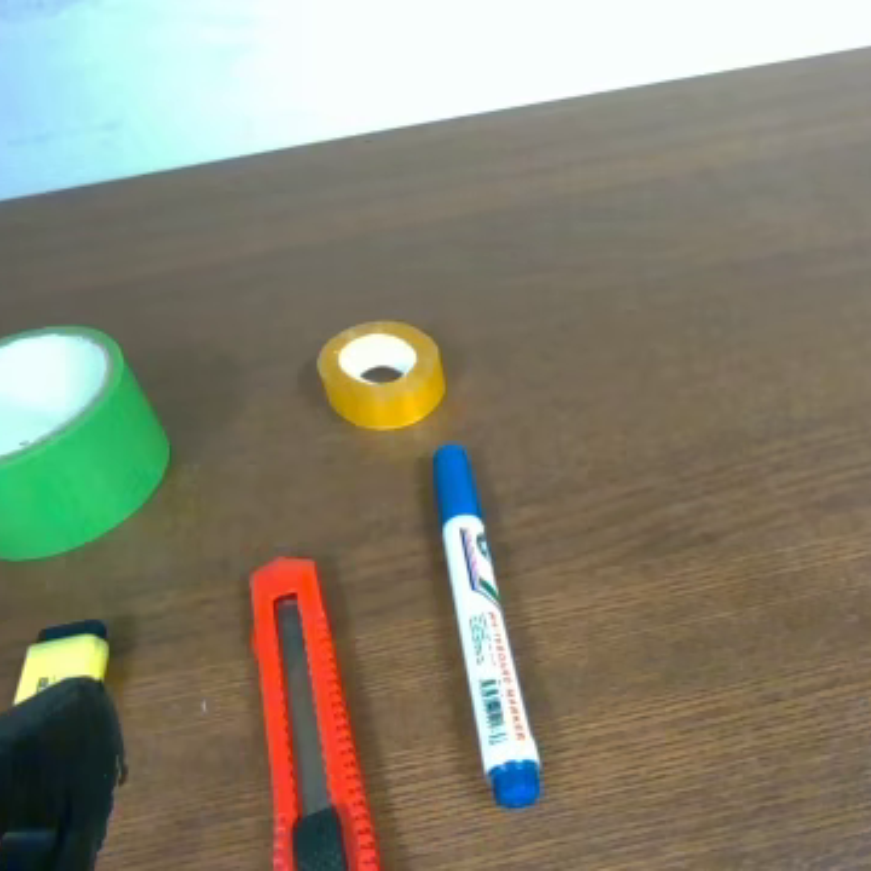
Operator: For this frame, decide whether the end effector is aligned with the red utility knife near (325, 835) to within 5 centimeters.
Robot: No.
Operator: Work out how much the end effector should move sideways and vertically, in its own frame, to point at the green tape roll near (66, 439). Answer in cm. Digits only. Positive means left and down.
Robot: [16.2, 5.4]
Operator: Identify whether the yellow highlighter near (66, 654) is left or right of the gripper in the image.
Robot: left
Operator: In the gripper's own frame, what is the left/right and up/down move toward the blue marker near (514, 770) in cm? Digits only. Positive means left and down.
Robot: [-0.1, 10.3]
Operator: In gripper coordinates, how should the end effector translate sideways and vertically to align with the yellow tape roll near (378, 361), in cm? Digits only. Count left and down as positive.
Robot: [6.2, 5.7]
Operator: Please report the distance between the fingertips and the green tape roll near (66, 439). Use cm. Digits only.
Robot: 25.1
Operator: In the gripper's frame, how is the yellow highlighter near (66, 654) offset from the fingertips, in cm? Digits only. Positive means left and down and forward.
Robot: [14.7, 10.6, 12.9]
